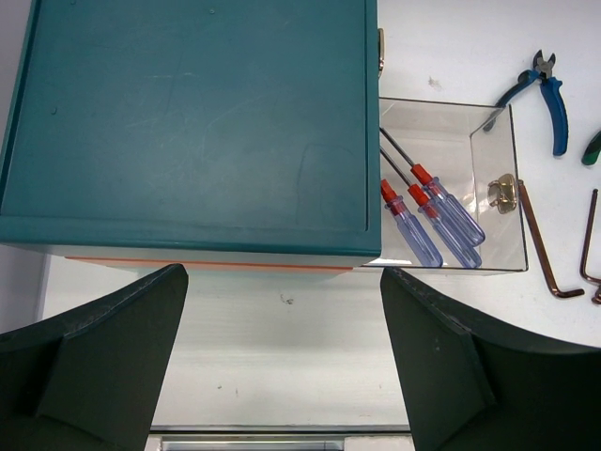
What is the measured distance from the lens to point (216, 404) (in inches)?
16.03

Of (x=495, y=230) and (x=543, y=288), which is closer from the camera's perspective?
(x=495, y=230)

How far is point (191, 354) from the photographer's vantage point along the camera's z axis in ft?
1.364

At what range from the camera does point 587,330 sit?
1.454 ft

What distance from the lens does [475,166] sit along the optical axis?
0.385m

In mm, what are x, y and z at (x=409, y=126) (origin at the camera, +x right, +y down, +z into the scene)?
(118, -110, 380)

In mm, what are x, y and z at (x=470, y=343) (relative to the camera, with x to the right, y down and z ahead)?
(37, 24, 78)

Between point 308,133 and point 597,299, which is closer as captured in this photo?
point 308,133

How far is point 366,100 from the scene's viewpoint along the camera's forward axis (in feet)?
0.762

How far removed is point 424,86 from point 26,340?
531 mm

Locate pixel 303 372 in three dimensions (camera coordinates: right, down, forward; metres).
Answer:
(0.009, 0.160, 0.418)

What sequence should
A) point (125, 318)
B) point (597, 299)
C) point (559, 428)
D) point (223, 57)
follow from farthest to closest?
1. point (597, 299)
2. point (223, 57)
3. point (125, 318)
4. point (559, 428)

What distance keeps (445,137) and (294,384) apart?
12.65 inches

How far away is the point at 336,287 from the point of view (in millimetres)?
439

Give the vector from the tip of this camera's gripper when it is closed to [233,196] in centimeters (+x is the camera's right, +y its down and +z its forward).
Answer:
(-3.1, -3.7, 6.5)

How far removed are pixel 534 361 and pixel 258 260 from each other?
0.682 ft

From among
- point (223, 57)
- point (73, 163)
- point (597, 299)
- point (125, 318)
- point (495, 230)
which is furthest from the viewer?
point (597, 299)

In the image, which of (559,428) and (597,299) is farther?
(597,299)

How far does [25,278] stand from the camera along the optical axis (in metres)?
0.429

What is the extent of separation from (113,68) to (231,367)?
1.053 feet

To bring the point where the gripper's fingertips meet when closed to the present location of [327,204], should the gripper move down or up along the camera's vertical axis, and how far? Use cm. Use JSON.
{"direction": "up", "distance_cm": 3.3}

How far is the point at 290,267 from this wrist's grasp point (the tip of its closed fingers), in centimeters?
13.9

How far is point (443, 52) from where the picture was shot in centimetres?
51.0

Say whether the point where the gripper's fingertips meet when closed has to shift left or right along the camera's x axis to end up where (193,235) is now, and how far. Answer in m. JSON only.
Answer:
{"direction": "left", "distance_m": 0.053}

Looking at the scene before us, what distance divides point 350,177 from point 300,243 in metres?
0.051

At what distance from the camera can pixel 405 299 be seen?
0.121 m

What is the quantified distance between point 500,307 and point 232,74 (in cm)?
40.6
